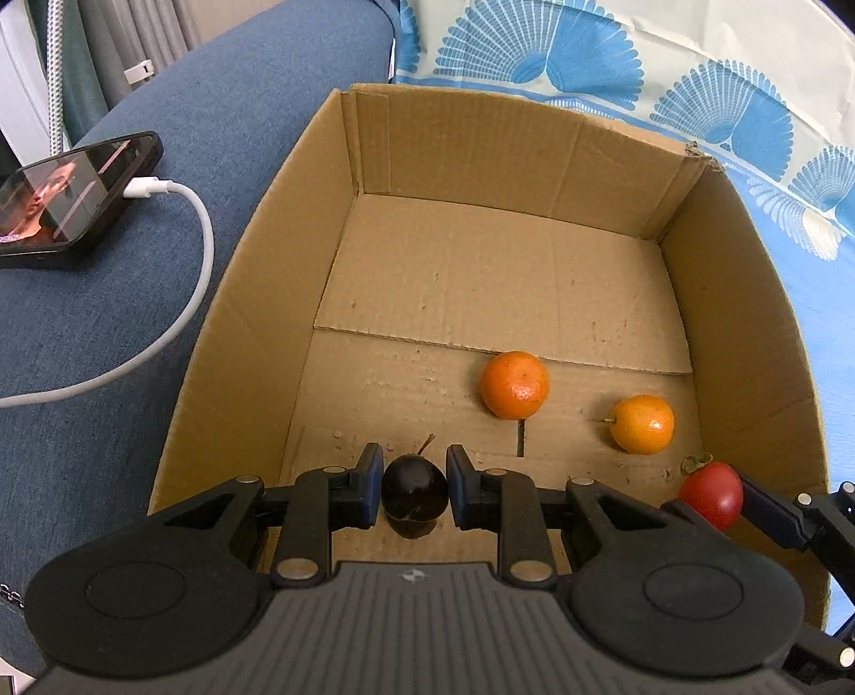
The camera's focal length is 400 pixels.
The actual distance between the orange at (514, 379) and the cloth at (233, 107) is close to 23.2 centimeters.
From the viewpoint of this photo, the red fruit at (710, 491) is 11.9 centimeters away.
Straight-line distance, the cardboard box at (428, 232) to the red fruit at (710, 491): 24.3 centimeters.
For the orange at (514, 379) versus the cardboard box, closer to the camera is the orange.
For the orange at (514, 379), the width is 3.8 centimeters.
